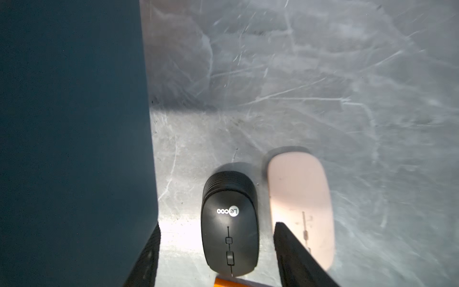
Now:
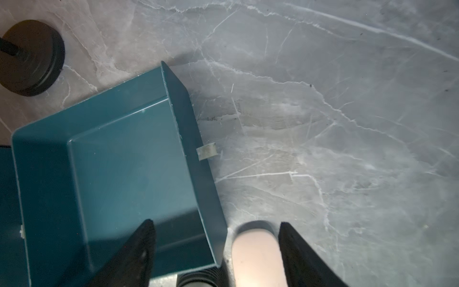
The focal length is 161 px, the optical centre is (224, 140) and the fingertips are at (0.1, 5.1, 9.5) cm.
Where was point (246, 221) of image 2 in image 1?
[284, 145]
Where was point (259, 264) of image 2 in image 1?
[299, 183]
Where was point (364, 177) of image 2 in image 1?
[425, 113]
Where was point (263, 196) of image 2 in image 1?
[307, 122]
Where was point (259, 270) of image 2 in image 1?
[299, 189]
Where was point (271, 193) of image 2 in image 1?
[317, 119]
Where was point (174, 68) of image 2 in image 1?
out of view
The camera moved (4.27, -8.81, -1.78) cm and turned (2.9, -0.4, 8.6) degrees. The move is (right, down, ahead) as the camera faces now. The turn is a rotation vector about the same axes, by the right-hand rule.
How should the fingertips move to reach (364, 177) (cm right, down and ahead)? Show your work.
Same point in image 1: (425, 113)
Lens distortion: small
Corrected for the turn = (425, 113) rotated by (-2.9, 0.4, -8.6) degrees = (420, 91)
Shift in y = 91 − 177 = -86 px
Pixels from centre = 91 − 140 = -49 px
Depth = (focal length × move down − pixels from centre × move ahead) / shift = (161 × (-8.81) − (-49) × (-1.78)) / (-86) = (-1418.41 − 87.22) / (-86) = -1505.63 / (-86) = 17.5 cm
Right of the camera ≈ 15.2 cm
Down from the camera ≈ 3.8 cm
From the fingertips = (right, down, depth) − fingertips = (15.2, 3.8, 17.5) − (0.1, 5.1, 9.5) = (15.1, -1.3, 8.0) cm
Between the fingers? no
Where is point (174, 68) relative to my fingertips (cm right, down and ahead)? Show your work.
Same point in image 1: out of view, so can't triangulate
Depth ≈ 23.2 cm
Right of the camera ≈ -7.3 cm
Down from the camera ≈ -9.7 cm
From the fingertips = (right, down, depth) − fingertips = (-7.3, -9.7, 23.2) − (0.1, 5.1, 9.5) = (-7.4, -14.8, 13.7) cm
Between the fingers? no
